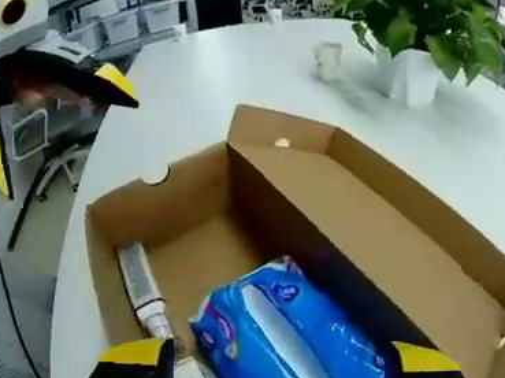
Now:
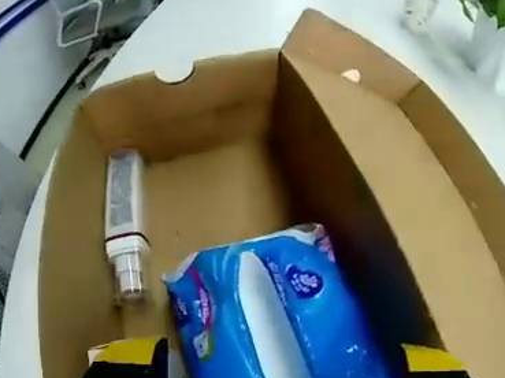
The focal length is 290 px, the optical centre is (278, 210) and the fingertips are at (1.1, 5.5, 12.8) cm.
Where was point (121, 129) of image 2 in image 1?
[123, 226]
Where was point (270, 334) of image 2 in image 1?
[275, 329]
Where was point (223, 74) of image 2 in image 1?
[191, 168]
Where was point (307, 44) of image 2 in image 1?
[245, 131]
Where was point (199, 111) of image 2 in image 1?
[179, 200]
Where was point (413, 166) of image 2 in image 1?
[346, 196]
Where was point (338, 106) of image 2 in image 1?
[278, 172]
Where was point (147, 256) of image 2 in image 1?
[169, 314]
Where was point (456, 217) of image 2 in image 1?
[388, 218]
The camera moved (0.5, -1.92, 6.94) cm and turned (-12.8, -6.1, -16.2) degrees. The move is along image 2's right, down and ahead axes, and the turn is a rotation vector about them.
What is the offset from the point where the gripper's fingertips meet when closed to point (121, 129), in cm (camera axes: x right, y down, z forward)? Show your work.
Match in image 1: (123, 226)
Lens distortion: significant, but it mostly cancels in the depth
Corrected for the turn = (123, 226) rotated by (12.8, 6.1, 16.2) degrees = (167, 123)
Disparity in x = 167 − 121 = 46 px
Pixels from centre = 167 − 278 = -111 px
Depth = (focal length × move right − pixels from centre × move ahead) ÷ disparity = (290 × 0.5 − (-111) × 6.94) ÷ 46 = (145 − (-770.34)) ÷ 46 = 915.34 ÷ 46 = 19.9 cm
Right of the camera ≈ -12.5 cm
Down from the camera ≈ -6.4 cm
Offset = (right, down, depth) − fingertips = (-12.5, -6.4, 19.9) − (1.1, 5.5, 12.8) = (-13.6, -11.9, 7.1) cm
If I closed now, would that point be between the fingertips? no
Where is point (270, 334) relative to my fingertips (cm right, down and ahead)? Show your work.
Match in image 1: (275, 329)
Lens distortion: small
Corrected for the turn = (275, 329) rotated by (12.8, 6.1, 16.2) degrees = (283, 258)
Disparity in y = 258 − 334 = -76 px
Pixels from centre = 258 − 210 = 48 px
Depth = (focal length × move down − pixels from centre × move ahead) ÷ disparity = (290 × (-1.92) − 48 × 6.94) ÷ (-76) = (-556.8 − 333.12) ÷ (-76) = -889.92 ÷ (-76) = 11.7 cm
Right of the camera ≈ -0.3 cm
Down from the camera ≈ 5.4 cm
Offset = (right, down, depth) − fingertips = (-0.3, 5.4, 11.7) − (1.1, 5.5, 12.8) = (-1.4, -0.1, -1.1) cm
If I closed now, would that point be between the fingertips? yes
